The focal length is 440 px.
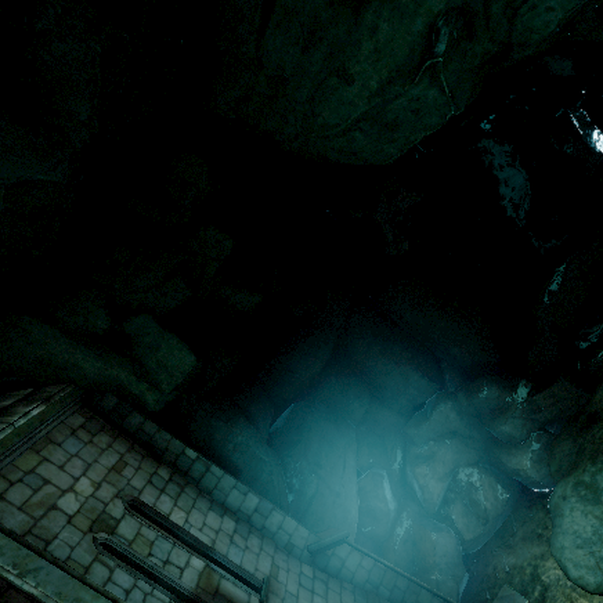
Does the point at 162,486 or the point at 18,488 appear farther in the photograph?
the point at 162,486

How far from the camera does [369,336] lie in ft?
54.9

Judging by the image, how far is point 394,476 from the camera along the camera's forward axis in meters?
16.9

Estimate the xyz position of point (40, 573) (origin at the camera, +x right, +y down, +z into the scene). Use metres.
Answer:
(-3.23, 3.37, 4.97)

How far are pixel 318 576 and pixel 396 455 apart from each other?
905cm

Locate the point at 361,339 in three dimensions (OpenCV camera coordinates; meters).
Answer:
(2.24, 1.54, 16.78)

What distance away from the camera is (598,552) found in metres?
6.79

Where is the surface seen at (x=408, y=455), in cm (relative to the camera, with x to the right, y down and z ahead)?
(419, 614, 1692)

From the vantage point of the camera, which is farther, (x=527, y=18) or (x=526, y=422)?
(x=526, y=422)

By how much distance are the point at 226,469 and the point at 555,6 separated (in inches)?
385

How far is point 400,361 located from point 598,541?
10.1 meters

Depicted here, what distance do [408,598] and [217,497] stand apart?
16.3ft

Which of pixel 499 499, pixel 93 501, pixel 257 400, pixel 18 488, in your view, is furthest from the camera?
pixel 499 499

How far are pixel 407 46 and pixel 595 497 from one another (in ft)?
25.4

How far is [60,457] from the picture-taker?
23.7 ft

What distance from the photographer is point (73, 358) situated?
8.48 metres

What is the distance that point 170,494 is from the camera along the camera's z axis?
26.6 ft

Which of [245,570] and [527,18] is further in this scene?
[245,570]

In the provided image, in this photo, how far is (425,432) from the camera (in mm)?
16898

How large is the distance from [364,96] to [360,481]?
43.9 feet

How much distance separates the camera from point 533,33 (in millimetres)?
6133

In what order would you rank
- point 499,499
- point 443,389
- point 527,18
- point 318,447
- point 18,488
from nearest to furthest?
point 527,18, point 18,488, point 318,447, point 499,499, point 443,389

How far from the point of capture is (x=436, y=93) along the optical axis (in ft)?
23.4
